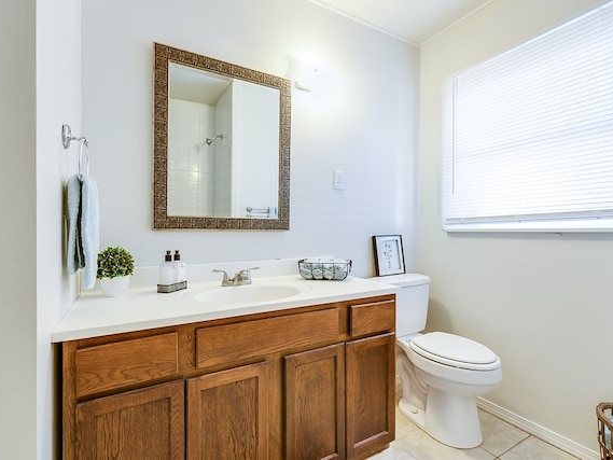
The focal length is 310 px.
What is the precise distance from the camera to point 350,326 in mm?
1304

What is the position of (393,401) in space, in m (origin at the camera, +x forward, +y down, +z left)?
(1.41, 0.79, -0.40)

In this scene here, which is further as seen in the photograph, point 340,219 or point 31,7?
point 340,219

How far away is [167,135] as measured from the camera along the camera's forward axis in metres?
1.42

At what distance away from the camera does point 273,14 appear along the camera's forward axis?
1677mm

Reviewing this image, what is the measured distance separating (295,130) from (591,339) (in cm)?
179

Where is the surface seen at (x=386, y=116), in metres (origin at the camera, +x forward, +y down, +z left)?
(2.10, -0.78, -0.55)

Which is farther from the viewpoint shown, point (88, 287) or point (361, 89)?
point (361, 89)

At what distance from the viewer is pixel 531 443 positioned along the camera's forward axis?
154 centimetres

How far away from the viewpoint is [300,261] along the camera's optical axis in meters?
1.65

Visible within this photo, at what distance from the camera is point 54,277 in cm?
81

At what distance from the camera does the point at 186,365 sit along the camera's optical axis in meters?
0.98

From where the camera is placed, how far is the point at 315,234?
182 centimetres

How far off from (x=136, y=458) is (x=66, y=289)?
554 millimetres

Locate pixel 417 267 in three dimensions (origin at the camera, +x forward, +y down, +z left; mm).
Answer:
(2249, 277, -818)

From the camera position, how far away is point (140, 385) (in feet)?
3.02

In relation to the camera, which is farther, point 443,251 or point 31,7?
point 443,251

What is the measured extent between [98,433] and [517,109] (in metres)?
2.30

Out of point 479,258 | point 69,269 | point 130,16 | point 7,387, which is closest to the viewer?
point 7,387

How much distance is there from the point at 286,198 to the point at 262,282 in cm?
48

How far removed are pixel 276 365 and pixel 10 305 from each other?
0.78m

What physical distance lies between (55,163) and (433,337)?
182 cm

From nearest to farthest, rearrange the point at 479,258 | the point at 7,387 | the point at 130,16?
the point at 7,387 < the point at 130,16 < the point at 479,258
